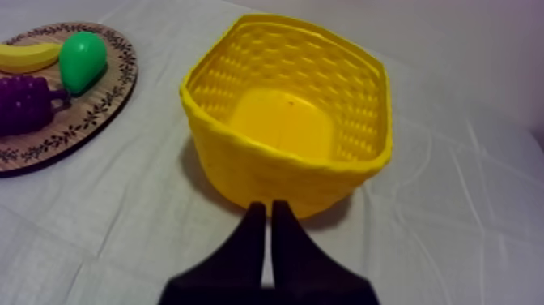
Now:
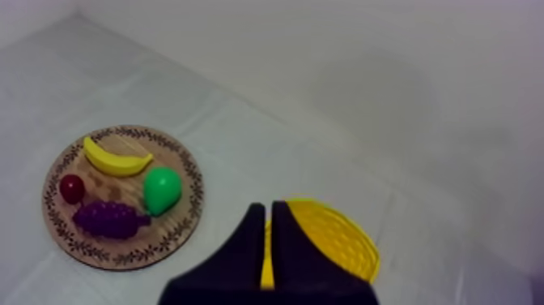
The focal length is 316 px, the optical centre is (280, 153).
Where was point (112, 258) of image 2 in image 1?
[21, 154]
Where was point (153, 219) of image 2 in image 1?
[74, 99]
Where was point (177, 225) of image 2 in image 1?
[106, 96]
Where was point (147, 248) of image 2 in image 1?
[67, 130]
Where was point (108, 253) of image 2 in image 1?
[15, 150]
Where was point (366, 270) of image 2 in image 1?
[371, 90]
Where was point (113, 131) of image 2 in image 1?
[25, 35]
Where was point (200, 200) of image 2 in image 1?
[132, 66]
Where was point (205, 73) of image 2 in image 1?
out of view
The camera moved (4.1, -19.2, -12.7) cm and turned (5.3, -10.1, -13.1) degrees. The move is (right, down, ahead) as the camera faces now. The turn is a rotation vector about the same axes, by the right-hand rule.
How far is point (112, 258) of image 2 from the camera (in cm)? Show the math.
In image 1: (21, 154)
Lens distortion: too large to triangulate
Estimated depth ≈ 42.0 cm
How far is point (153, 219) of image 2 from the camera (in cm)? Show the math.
In image 1: (74, 99)
Lens distortion: too large to triangulate
Estimated depth ≈ 49.1 cm
